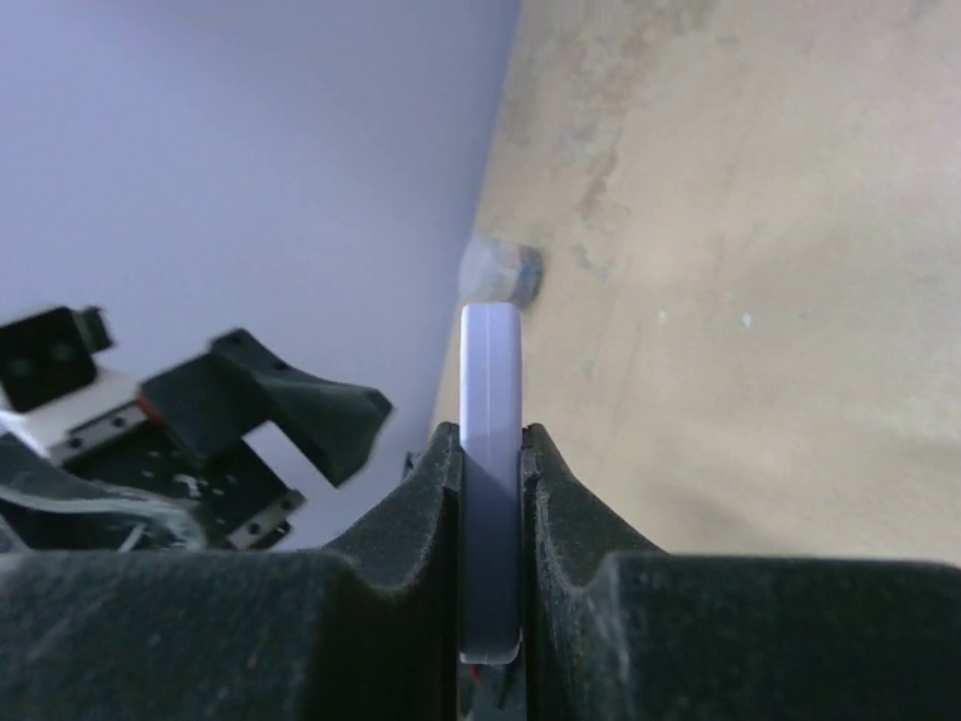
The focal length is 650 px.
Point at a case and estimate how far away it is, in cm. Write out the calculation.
Location: (490, 436)
Endpoints: (490, 302), (490, 664)
Size in the image = 664 - 302 = 362 px
True size ≈ 6.4 cm
Distance from the camera = focal length × true size / size in the image = 650 × 6.4 / 362 = 11.5 cm
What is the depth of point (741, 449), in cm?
31.3
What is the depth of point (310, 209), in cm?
72.5
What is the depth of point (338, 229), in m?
0.739
